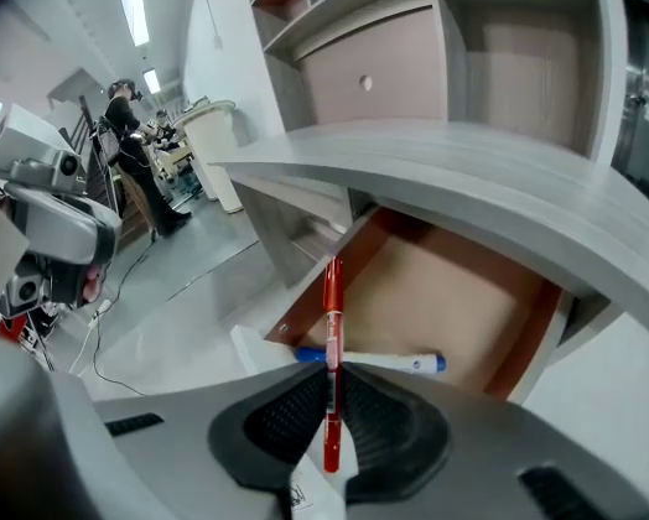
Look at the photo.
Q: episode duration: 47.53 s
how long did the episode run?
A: The episode ran for 47.53 s.
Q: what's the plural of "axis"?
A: The plural of "axis" is "axes".
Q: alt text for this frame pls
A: A gripper with black fingers holds a red marker over an open drawer.
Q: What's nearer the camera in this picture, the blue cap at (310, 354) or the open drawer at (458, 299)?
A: The open drawer
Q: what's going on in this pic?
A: A wrist camera view shows a marker held at an open desk drawer, with another marker in the drawer and a person and equipment in the background.
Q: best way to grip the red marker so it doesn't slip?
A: Gently, around the middle of the barrel
